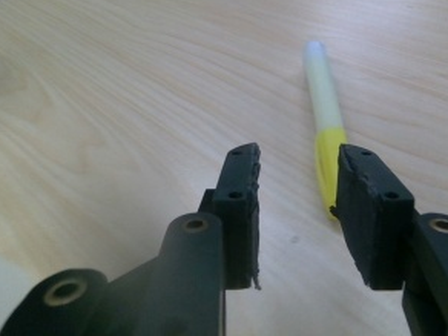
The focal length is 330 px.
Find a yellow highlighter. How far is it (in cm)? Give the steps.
Location: (330, 137)
Opposite edges: (316, 130), (342, 128)
Size in the image = √((342 − 316)² + (130 − 128)²) = 26 px
True size ≈ 1.4 cm
Depth = focal length × true size / size in the image = 330 × 1.4 / 26 = 17.8 cm
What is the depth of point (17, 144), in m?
0.24
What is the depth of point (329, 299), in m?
0.14
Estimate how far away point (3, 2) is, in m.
0.41
